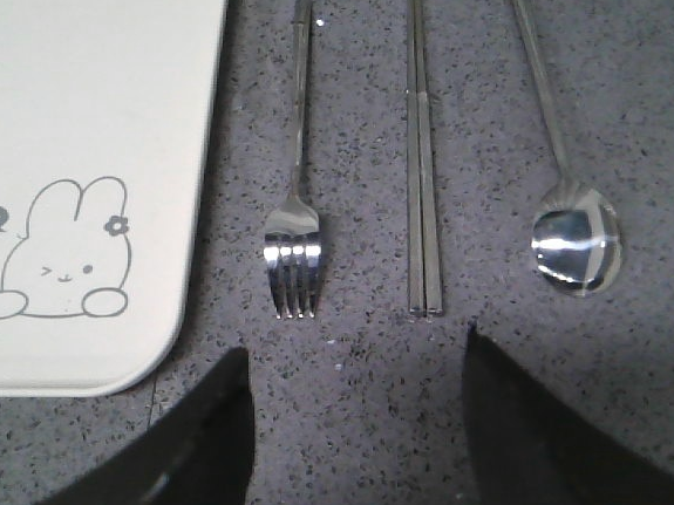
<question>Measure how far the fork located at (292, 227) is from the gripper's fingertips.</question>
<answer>Roughly 134mm.</answer>
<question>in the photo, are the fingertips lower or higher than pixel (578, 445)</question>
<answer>The fingertips are higher in the photo.</answer>
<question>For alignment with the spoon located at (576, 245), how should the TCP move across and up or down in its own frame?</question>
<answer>It's 93mm to the right and 22mm down in the gripper's frame.</answer>
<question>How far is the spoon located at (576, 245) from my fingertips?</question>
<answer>Around 160mm, I'd say.</answer>
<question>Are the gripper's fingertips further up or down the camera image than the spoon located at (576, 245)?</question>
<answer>The gripper's fingertips are further down in the camera image.</answer>
